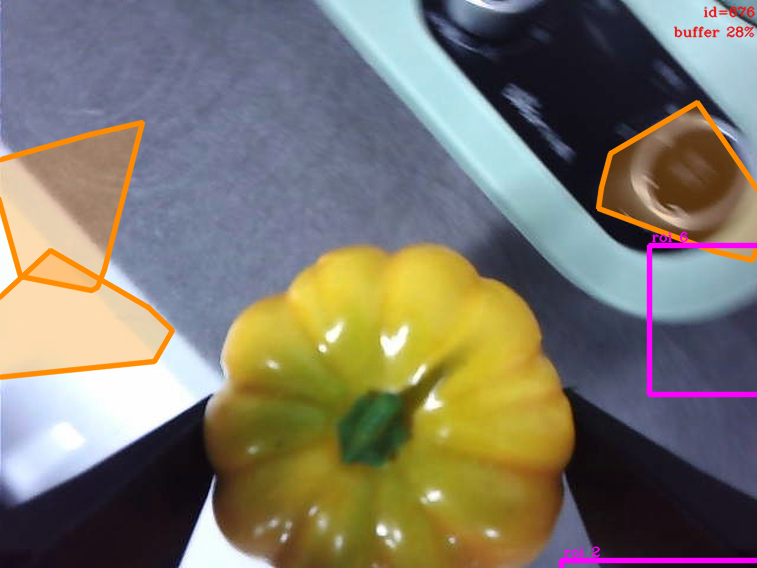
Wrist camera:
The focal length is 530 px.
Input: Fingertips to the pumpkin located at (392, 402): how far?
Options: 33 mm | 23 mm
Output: 33 mm
